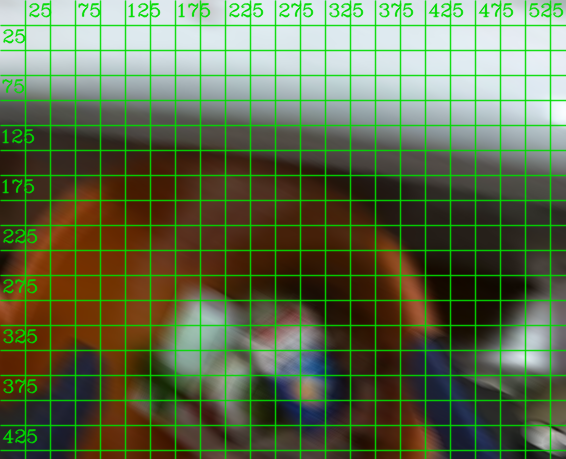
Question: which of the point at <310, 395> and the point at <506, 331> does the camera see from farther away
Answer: the point at <506, 331>

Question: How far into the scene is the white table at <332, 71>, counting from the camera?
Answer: 13.9 cm

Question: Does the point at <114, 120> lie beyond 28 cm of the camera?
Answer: no

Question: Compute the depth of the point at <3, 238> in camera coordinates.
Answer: 60.0 cm

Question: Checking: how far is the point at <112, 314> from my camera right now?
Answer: 31.8 cm

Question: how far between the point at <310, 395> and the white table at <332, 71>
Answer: 27.2 cm

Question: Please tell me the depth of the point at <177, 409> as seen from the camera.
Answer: 36.8 cm

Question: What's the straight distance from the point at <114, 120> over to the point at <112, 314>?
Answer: 19.1 cm

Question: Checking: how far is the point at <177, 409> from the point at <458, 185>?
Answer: 31.1 cm

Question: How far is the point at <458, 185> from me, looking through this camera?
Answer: 14.1 cm

